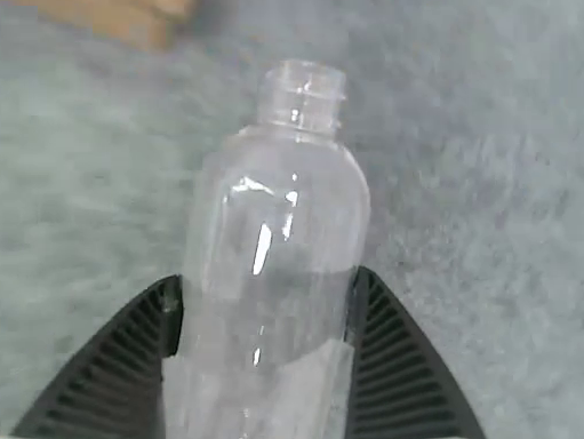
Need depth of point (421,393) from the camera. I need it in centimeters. 9.2 cm
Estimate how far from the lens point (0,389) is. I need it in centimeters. 23.3 cm
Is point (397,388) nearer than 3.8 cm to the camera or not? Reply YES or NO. NO
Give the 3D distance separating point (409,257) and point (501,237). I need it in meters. 0.060 m
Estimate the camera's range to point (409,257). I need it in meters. 0.286 m
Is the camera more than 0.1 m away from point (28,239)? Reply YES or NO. YES
